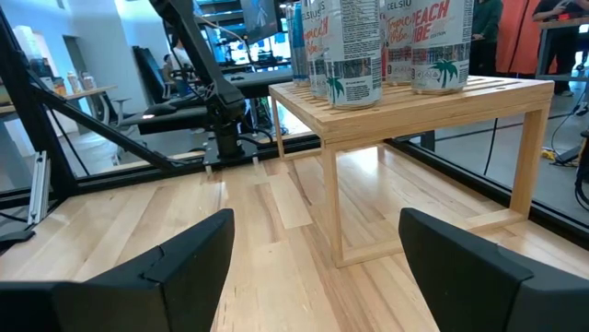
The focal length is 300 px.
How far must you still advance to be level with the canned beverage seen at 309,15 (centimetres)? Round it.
Approximately 29 centimetres

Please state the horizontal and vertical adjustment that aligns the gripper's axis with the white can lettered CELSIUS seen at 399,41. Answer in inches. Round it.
Right by 5 inches, up by 3 inches

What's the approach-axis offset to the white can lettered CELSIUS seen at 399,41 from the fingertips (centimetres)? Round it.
Approximately 31 centimetres

